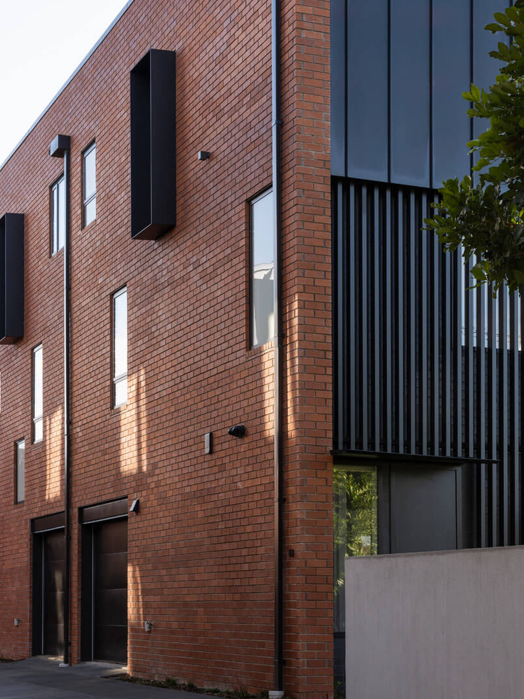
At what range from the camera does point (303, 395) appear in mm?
13921

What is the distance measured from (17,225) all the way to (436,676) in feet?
57.9

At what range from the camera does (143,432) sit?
18.7 metres

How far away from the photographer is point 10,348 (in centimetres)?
2729

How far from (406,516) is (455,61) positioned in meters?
5.45

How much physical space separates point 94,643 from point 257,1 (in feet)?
36.6

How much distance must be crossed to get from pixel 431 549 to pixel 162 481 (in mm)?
4250

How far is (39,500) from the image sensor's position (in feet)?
79.7

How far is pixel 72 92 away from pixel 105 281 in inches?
170

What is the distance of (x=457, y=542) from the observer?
15.5 m

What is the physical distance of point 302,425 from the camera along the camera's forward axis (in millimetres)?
13892

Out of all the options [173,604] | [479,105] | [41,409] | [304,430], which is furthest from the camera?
[41,409]

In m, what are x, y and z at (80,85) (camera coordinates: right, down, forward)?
(-3.17, -4.62, 22.54)

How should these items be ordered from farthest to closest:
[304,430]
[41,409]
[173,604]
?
[41,409] > [173,604] > [304,430]

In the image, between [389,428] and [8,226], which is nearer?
[389,428]

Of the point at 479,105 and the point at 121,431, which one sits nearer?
the point at 479,105

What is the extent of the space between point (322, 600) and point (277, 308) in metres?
3.19

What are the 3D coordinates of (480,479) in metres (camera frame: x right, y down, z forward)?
(2.62, 1.56, 15.51)

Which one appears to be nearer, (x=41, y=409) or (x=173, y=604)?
(x=173, y=604)

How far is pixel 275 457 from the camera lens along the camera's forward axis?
14.1 meters

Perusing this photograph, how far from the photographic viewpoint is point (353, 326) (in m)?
14.5

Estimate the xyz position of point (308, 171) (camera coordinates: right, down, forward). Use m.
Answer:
(0.51, -1.97, 14.26)

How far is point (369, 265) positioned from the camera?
583 inches
